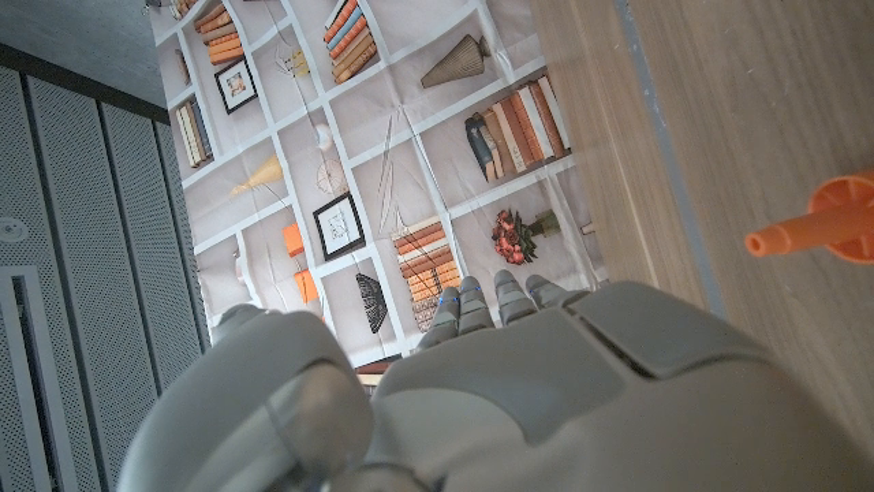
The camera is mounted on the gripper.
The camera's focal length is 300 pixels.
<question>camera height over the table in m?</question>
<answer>Around 0.156 metres.</answer>
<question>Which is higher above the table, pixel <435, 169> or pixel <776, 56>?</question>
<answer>Pixel <435, 169>.</answer>
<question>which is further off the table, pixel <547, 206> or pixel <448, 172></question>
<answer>Pixel <448, 172>.</answer>
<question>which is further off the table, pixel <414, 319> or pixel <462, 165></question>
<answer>Pixel <414, 319>.</answer>
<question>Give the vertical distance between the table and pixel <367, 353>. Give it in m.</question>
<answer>Around 0.467 metres.</answer>
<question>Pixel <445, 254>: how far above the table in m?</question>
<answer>Around 0.263 metres.</answer>
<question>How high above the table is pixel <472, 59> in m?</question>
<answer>Around 0.120 metres.</answer>
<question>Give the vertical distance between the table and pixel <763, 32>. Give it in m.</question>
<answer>Around 0.000 metres.</answer>
